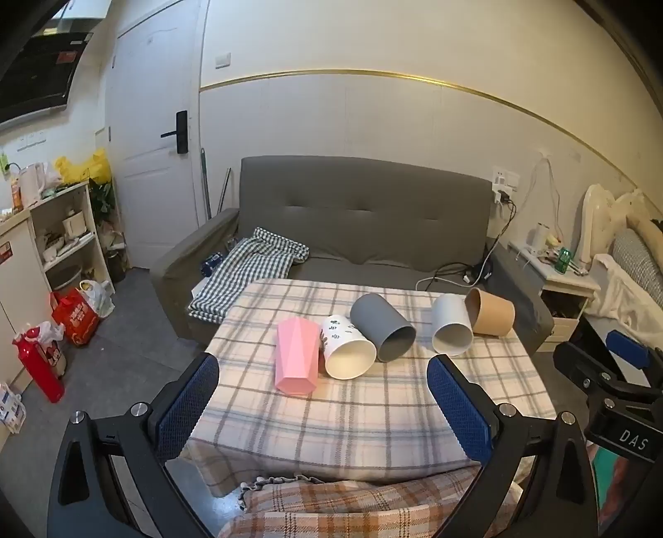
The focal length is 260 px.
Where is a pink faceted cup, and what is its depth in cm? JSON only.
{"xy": [296, 358], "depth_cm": 31.0}
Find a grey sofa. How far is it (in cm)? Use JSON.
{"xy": [356, 224], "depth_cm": 105.7}
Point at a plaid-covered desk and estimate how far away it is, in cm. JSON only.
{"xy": [352, 414], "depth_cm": 29.5}
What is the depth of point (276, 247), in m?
1.081
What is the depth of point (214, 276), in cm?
87.1
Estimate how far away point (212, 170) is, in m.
1.180
